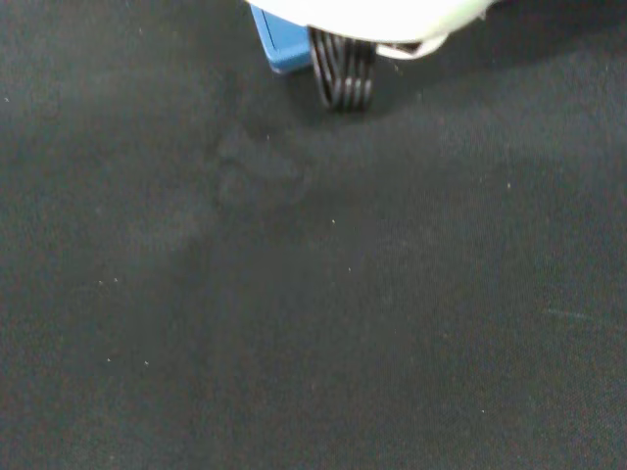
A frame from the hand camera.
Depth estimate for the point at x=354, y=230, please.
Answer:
Roughly 22.2 centimeters.
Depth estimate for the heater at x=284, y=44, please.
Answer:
Roughly 23.9 centimeters.
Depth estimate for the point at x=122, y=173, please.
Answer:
Roughly 24.4 centimeters.
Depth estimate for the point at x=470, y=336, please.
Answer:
Roughly 20.3 centimeters.
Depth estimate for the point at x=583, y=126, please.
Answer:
Roughly 22.3 centimeters.
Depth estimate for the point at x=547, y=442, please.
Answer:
Roughly 18.8 centimeters.
